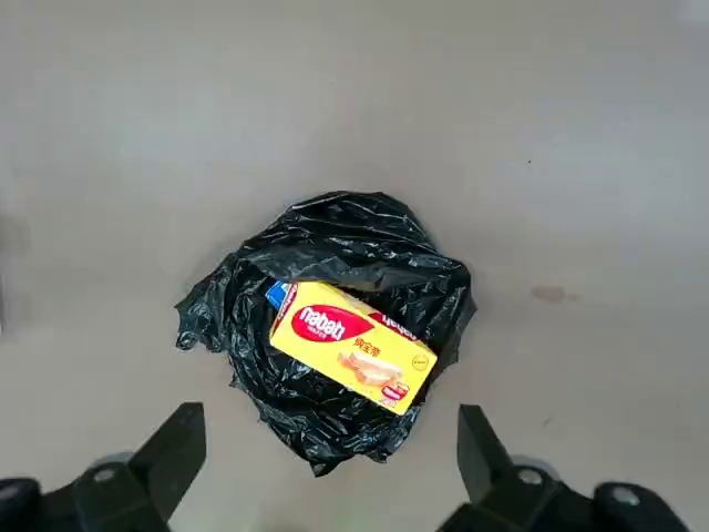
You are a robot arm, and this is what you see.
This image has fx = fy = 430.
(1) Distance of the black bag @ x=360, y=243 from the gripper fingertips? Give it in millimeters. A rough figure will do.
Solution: The gap between the jaw tips and the black bag is about 422 mm.
